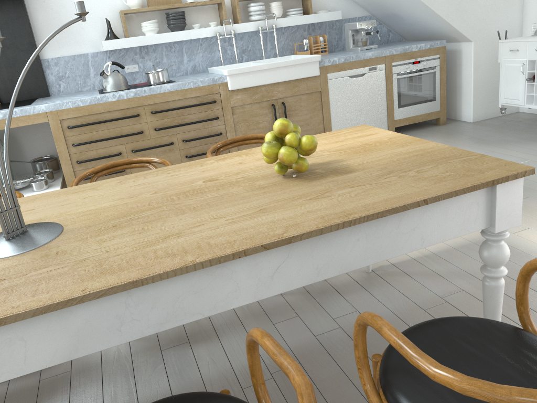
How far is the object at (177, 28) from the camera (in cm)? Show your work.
Opposite edges: (167, 27), (186, 25)
Actual span ≈ 20.0 cm
Apparent span = √((186 − 167)² + (27 − 25)²) = 19 px
Focal length ≈ 460 px
Distance from the camera = focal length × actual span ÷ apparent span = 460 × 20.0 ÷ 19 = 484.2 cm
